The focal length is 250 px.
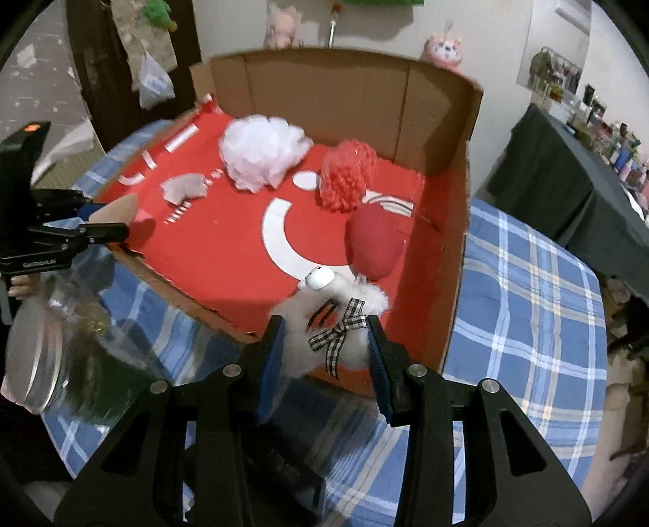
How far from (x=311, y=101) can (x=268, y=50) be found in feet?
0.30

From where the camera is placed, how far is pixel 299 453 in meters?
0.13

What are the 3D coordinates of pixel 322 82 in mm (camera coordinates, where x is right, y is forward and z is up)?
(0, 241, 206)

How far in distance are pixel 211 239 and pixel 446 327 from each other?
21.1cm

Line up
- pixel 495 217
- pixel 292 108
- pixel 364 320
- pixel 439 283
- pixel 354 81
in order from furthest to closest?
1. pixel 292 108
2. pixel 495 217
3. pixel 354 81
4. pixel 439 283
5. pixel 364 320

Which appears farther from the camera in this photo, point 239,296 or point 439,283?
point 239,296

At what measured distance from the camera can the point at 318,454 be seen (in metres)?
0.13

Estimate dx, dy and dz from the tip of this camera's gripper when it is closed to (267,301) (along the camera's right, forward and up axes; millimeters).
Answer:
(-44, 62, 3)

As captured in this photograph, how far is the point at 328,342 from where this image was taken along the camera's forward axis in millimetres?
104

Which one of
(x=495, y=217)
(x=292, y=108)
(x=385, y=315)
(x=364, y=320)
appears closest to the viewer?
(x=364, y=320)

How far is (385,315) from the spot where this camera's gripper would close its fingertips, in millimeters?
71

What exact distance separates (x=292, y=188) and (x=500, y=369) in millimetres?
270

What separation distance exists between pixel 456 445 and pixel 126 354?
10.99 inches

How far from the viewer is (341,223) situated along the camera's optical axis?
0.777 ft

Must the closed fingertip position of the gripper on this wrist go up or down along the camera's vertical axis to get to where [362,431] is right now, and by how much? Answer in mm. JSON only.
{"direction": "down", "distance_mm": 79}

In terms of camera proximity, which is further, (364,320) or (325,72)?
(325,72)

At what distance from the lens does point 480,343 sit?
167mm

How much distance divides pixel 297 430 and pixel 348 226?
179 millimetres

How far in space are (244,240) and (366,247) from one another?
0.11m

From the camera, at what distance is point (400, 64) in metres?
0.19

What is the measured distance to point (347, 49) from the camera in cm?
19.6

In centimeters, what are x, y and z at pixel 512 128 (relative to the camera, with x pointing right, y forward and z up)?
(85.9, 76.9, 58.7)

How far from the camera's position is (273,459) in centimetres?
11.9

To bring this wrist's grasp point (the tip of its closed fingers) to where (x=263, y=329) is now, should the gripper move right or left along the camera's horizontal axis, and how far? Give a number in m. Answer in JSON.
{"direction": "left", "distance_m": 0.045}

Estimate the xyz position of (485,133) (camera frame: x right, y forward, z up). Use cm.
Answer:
(75.5, 87.1, 57.7)

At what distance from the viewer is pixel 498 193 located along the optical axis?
0.93 metres

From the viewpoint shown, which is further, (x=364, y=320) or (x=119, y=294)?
(x=119, y=294)
